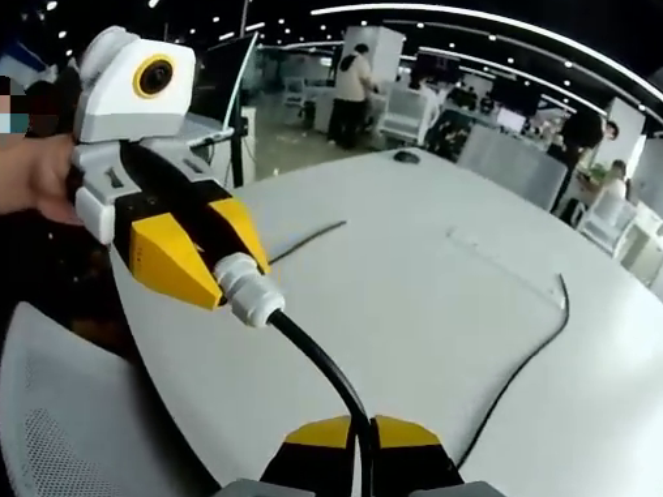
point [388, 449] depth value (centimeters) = 7.0
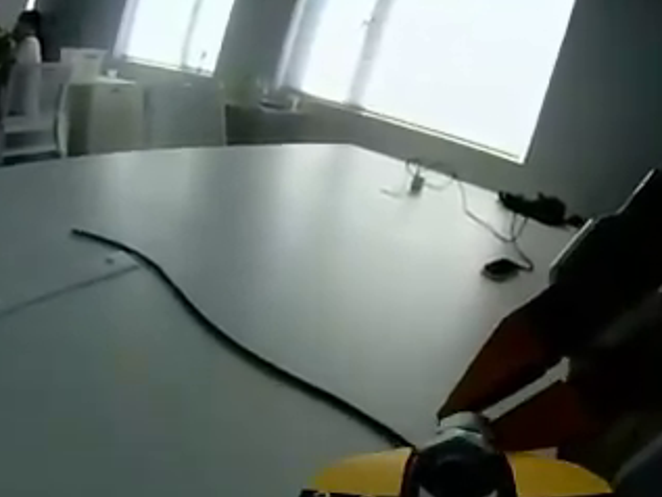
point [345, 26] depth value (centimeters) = 277.7
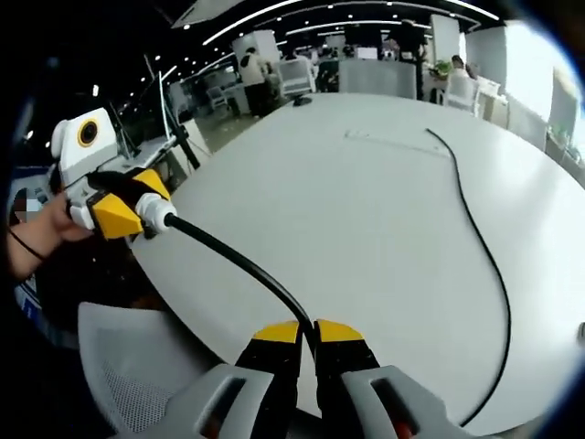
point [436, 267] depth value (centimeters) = 22.2
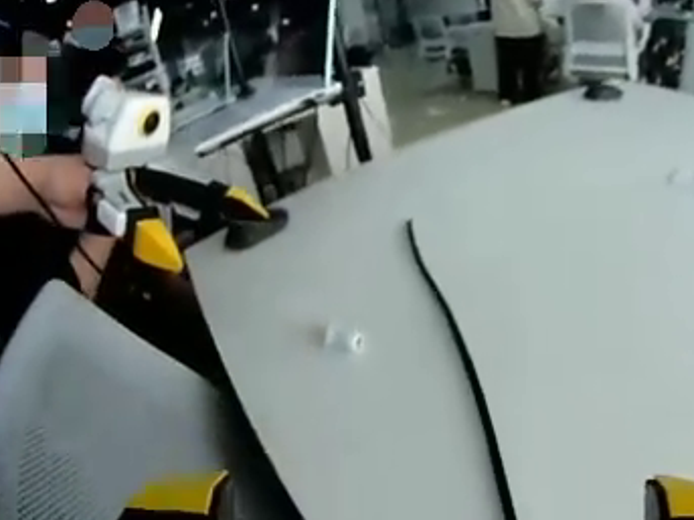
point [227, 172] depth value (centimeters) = 178.2
